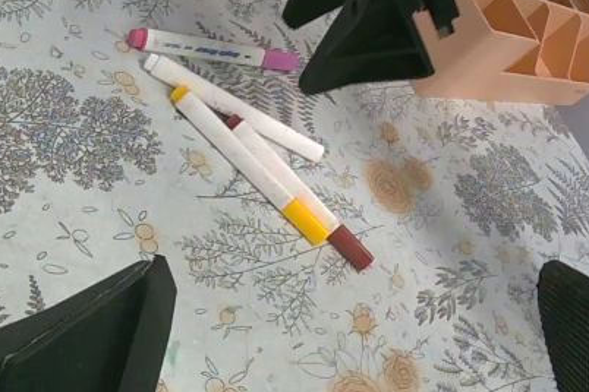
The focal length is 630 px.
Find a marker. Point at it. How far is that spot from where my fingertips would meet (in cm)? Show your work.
Where the fingertips would meet: pixel (351, 267), depth ≈ 14.9 cm
Marker: pixel (191, 107), depth ≈ 36.1 cm
Ahead = object depth − fingertip depth = 36.1 − 14.9 = 21.2 cm
Right of the fingertips ≈ -9.5 cm
Down from the fingertips ≈ -6.5 cm
Straight-line distance = √(ahead² + right² + down²) = √(21.2² + (-9.5)² + (-6.5)²) = 24.1 cm
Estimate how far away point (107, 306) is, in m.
0.111
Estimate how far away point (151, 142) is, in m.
0.341
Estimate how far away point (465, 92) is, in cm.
59.4
